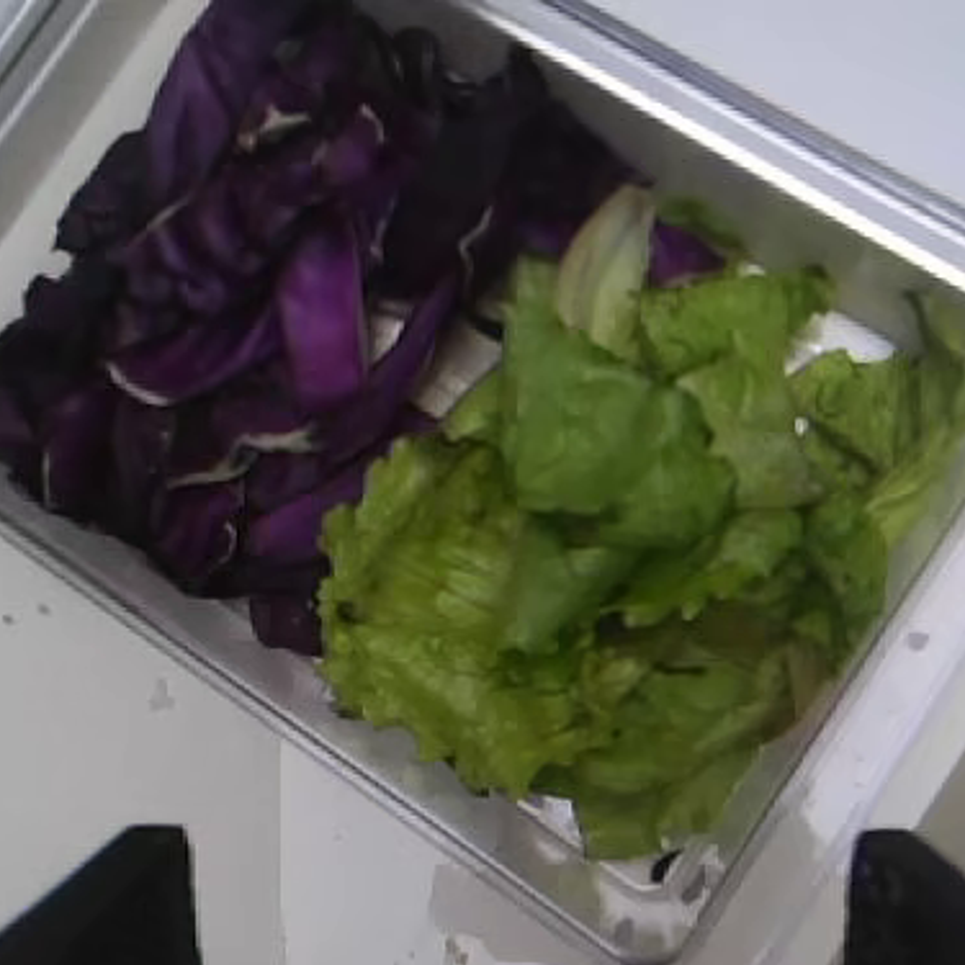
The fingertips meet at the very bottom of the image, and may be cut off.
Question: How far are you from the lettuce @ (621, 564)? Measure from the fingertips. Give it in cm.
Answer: 11.5 cm

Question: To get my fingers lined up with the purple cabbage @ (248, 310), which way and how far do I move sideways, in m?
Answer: Left by 0.055 m

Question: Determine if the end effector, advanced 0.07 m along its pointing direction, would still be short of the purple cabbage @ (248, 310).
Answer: Yes

